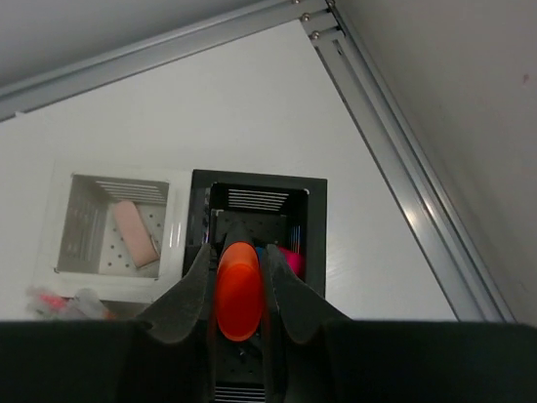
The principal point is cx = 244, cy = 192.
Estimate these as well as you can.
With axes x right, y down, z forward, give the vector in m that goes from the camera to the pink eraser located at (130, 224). (-0.105, 0.029, 0.352)
